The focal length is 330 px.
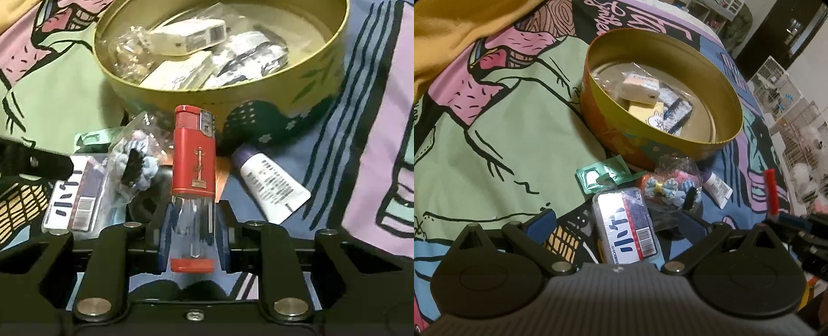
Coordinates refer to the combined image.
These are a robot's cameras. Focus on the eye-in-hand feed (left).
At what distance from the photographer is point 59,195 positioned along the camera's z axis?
0.278m

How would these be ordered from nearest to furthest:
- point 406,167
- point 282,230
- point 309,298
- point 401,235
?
point 309,298
point 282,230
point 401,235
point 406,167

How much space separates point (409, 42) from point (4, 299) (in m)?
0.413

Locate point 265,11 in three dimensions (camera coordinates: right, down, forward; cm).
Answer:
(7.8, -20.4, 40.2)

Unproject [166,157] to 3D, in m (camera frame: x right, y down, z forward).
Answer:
(-0.030, -0.008, 0.245)

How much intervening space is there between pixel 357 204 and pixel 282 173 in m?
0.064

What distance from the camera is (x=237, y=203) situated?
0.277 m

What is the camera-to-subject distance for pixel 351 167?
259 mm

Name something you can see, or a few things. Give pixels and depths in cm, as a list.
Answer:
- round gold tin (286,84): 24.6 cm
- red lighter (194,160): 14.1 cm
- small white tube (271,183): 26.0 cm

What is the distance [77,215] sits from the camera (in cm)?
26.4

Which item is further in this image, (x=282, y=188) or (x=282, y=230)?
(x=282, y=188)

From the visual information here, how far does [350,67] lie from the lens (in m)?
0.322

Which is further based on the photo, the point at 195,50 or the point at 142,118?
the point at 195,50

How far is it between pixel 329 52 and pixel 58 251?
0.244 meters

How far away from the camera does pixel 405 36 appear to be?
321 millimetres

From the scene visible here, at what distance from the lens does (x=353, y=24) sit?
352mm

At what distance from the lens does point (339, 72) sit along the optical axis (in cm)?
27.9

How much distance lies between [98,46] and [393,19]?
351 millimetres
